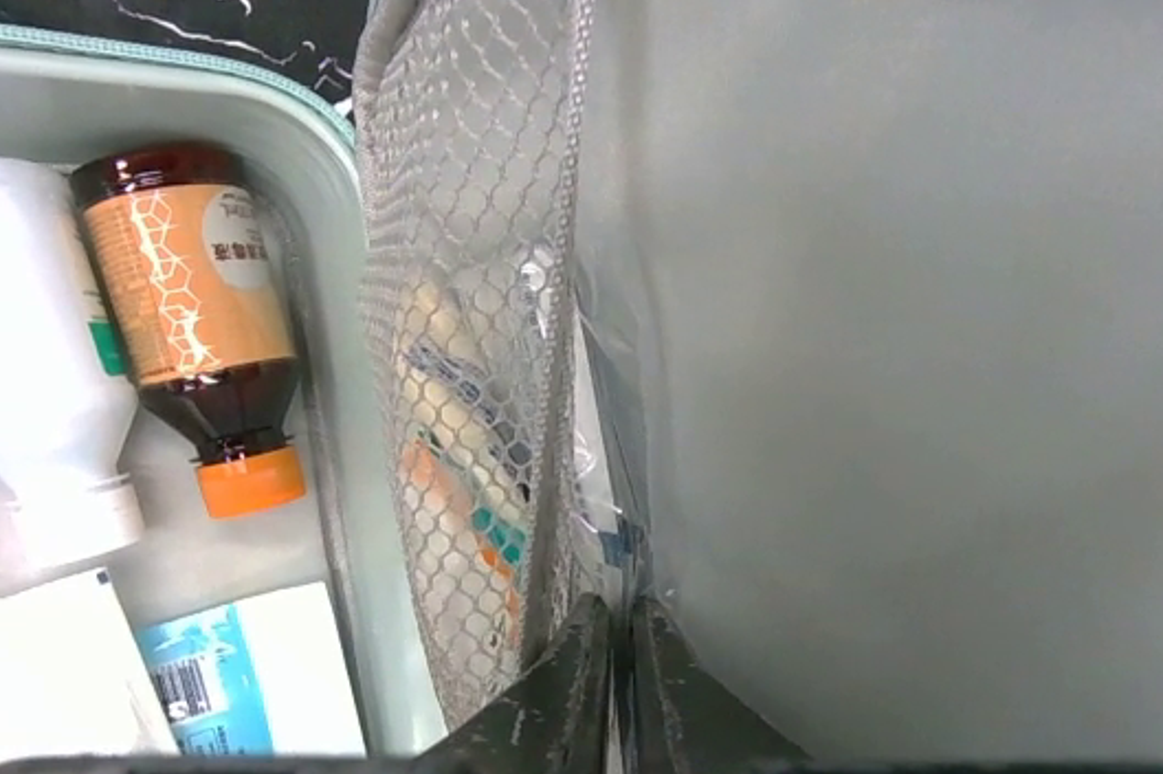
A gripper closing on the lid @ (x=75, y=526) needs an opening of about 17 mm.
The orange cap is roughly 16 mm across.
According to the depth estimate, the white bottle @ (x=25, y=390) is 212 mm from the camera.
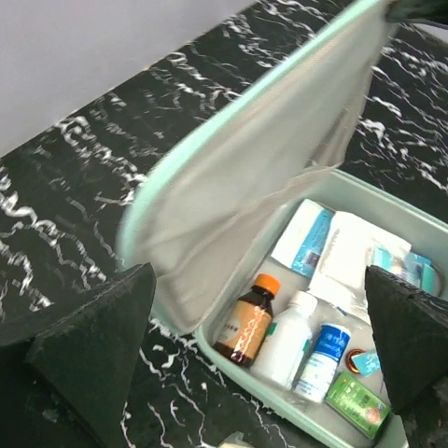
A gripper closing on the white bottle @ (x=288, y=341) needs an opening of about 47 mm.
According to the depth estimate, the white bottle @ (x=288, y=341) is 373 mm from the camera.
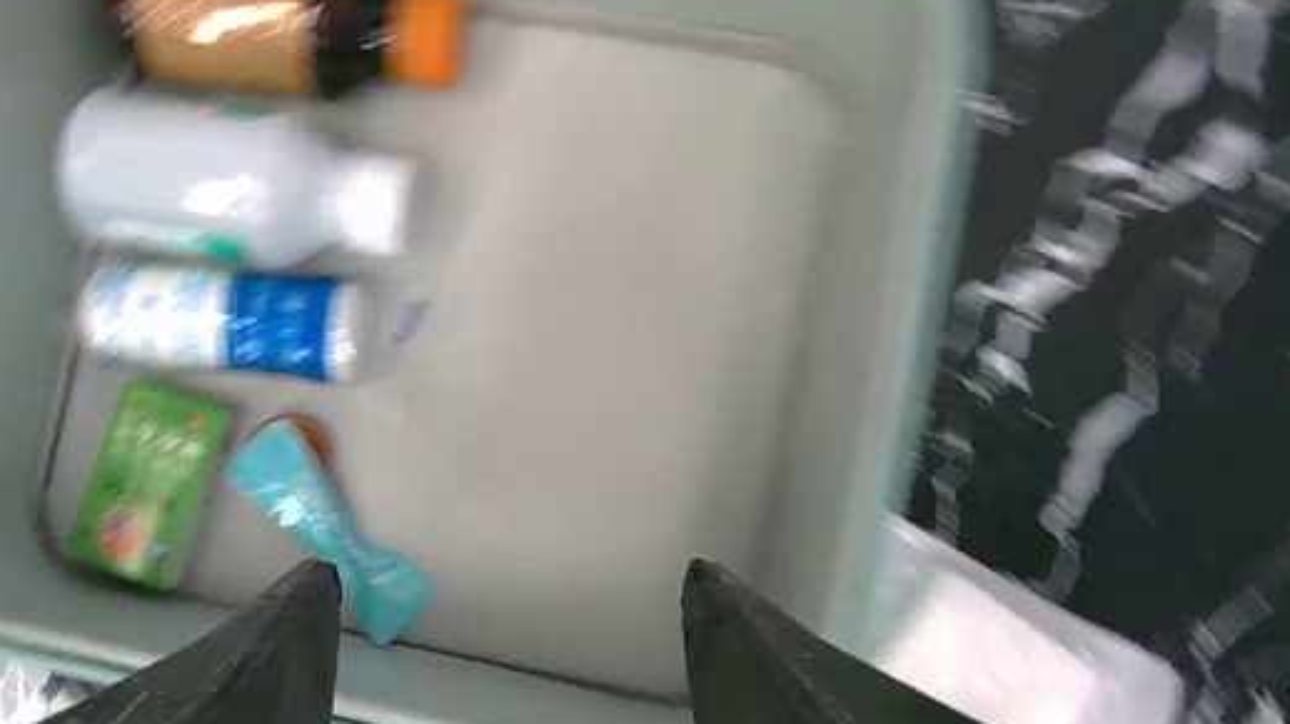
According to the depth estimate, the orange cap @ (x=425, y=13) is 280 mm from the camera.
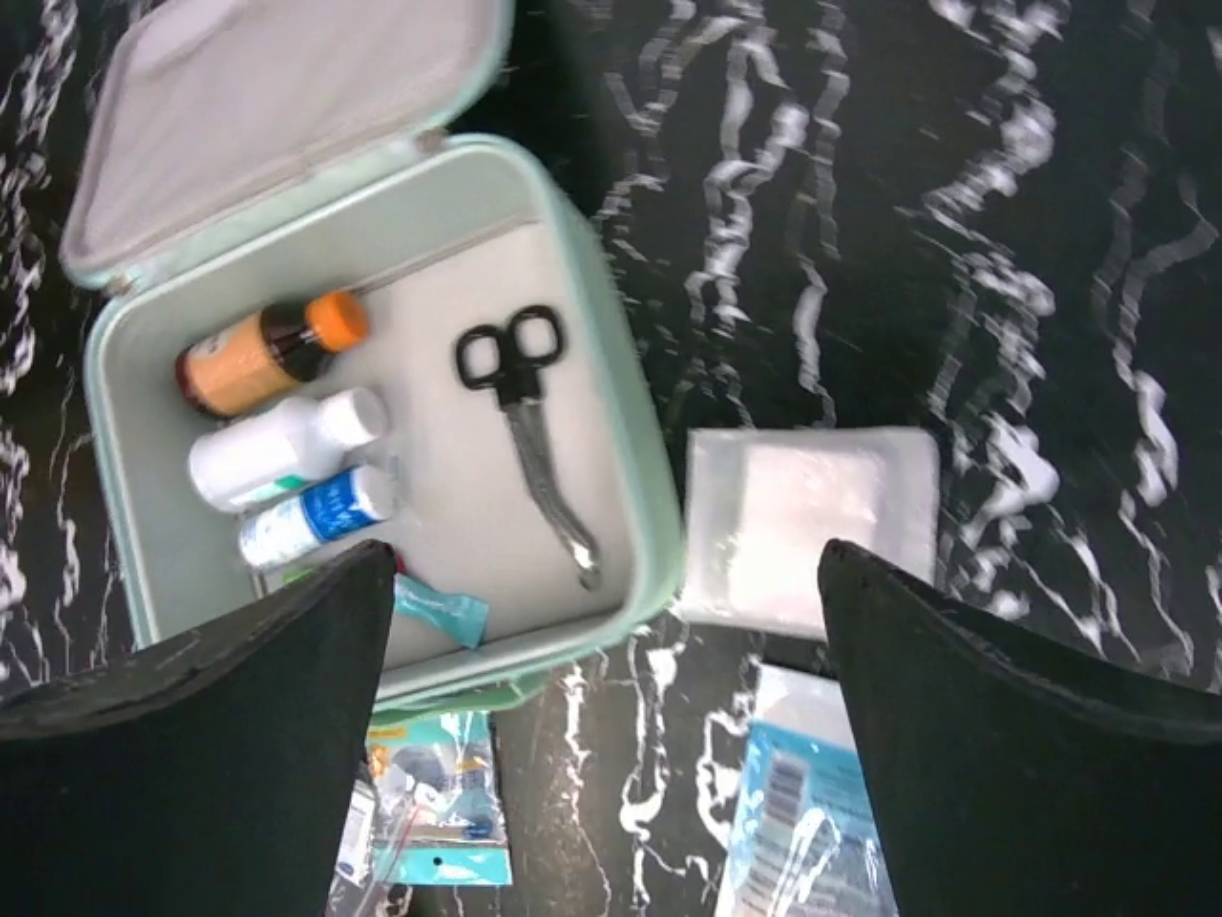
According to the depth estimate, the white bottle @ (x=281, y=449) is 378 mm from the camera.
